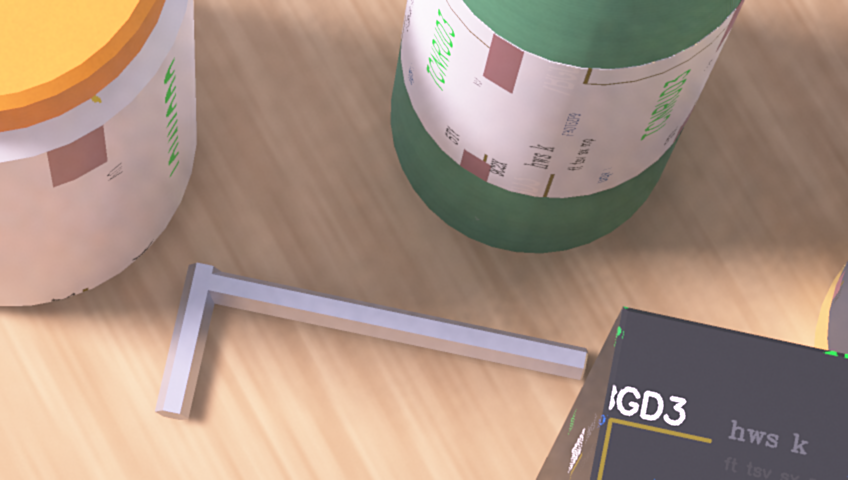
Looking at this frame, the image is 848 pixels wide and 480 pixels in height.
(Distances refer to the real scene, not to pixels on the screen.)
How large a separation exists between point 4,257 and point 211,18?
87 mm

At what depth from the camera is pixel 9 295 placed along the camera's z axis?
593mm

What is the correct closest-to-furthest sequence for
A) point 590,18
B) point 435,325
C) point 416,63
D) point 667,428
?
point 667,428, point 590,18, point 416,63, point 435,325

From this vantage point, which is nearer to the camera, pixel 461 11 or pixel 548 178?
pixel 461 11

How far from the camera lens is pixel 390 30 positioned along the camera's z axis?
630 millimetres

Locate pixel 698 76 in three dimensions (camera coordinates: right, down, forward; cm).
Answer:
(5.0, -3.0, 53.9)

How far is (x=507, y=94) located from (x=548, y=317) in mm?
94

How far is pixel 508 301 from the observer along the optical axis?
0.615 metres

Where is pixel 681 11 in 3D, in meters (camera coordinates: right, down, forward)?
(0.042, -0.038, 0.487)

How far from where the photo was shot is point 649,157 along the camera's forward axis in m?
0.574

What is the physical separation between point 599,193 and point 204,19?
0.100 m

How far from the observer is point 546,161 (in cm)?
55.8

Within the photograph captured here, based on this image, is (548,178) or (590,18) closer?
(590,18)

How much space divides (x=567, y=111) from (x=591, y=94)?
1.0 centimetres

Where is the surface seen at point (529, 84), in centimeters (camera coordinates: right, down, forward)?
(1.9, -2.7, 52.1)

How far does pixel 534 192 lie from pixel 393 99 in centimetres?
5.0

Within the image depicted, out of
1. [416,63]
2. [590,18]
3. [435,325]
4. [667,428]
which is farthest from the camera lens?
[435,325]

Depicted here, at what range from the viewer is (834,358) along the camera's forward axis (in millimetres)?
432

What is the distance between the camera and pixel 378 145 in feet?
2.042

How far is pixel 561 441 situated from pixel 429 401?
0.106 metres

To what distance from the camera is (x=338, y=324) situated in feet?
1.990

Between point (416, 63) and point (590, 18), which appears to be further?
point (416, 63)

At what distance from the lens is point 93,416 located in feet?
1.975
